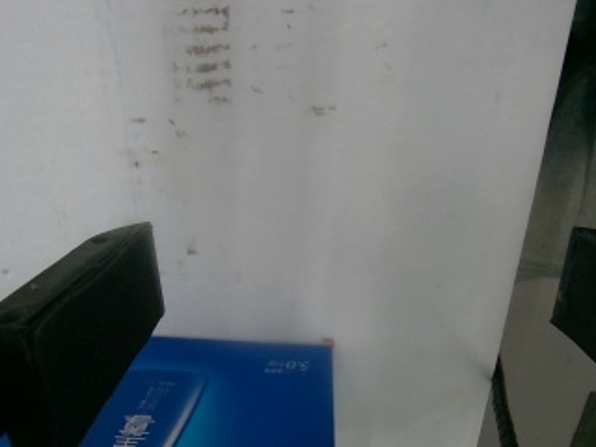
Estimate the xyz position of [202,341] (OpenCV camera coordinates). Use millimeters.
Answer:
(-80, 99, 343)

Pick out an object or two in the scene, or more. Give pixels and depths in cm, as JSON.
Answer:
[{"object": "blue box", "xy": [220, 399], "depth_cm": 28.2}]

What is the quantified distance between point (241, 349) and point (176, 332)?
5.9 cm

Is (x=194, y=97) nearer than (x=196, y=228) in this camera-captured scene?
Yes

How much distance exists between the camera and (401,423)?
0.368 meters

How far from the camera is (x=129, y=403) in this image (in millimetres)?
275

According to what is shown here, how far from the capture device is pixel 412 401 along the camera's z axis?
1.176ft

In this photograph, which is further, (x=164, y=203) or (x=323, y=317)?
(x=323, y=317)

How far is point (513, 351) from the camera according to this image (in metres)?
1.130

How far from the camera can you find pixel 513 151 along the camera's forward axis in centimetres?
28.0

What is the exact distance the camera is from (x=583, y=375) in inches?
45.44

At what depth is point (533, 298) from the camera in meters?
1.055

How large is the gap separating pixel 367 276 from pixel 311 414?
109mm

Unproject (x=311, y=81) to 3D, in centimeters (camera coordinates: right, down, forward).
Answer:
(1.0, -9.6, 27.3)

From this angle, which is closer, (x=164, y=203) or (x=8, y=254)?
(x=164, y=203)

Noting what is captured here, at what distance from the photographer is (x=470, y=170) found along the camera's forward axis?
0.940 ft

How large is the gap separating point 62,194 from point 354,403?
0.298 m

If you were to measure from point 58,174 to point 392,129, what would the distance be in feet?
0.806
